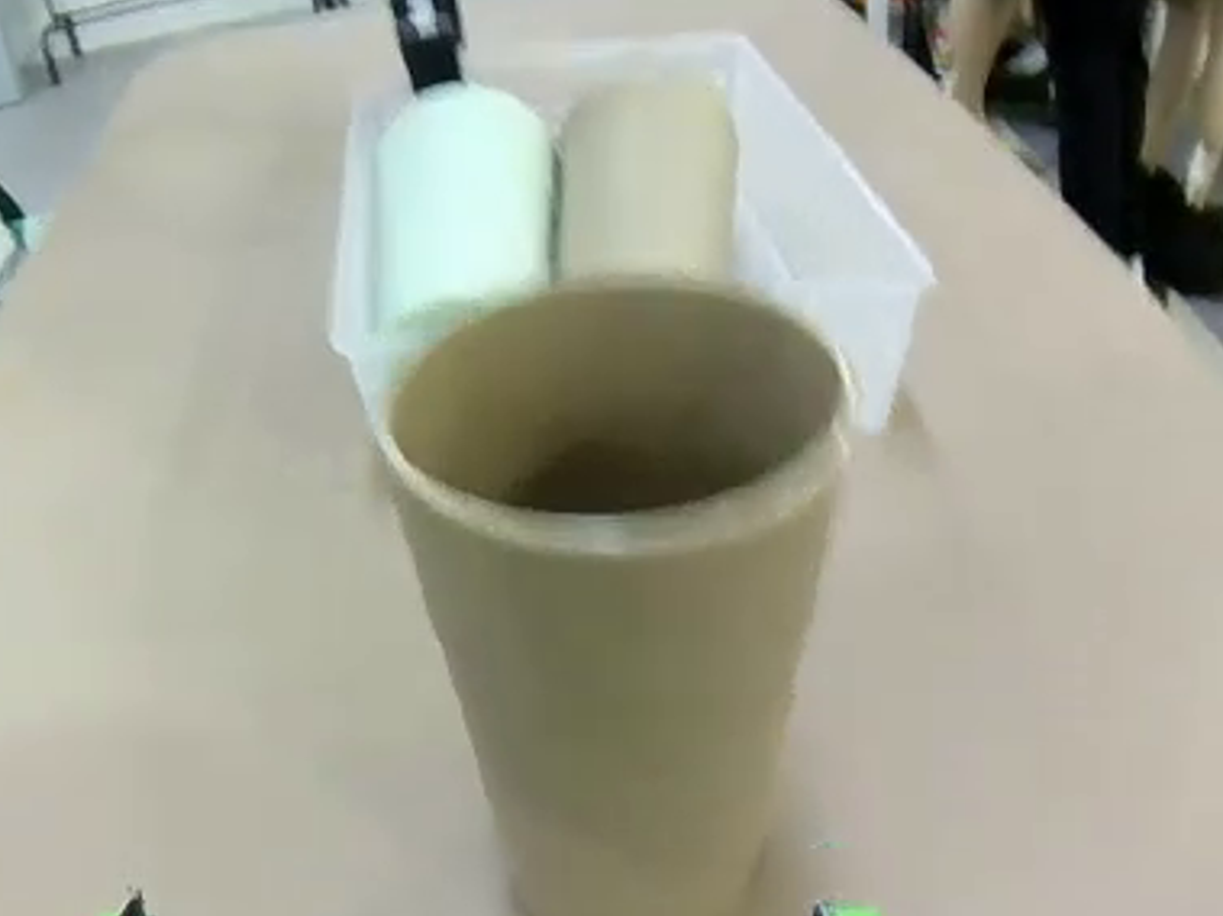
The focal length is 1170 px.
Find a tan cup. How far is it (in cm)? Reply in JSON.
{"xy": [614, 456], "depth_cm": 25.1}
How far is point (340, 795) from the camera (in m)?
0.34
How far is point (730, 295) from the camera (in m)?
0.22
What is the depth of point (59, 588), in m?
0.43
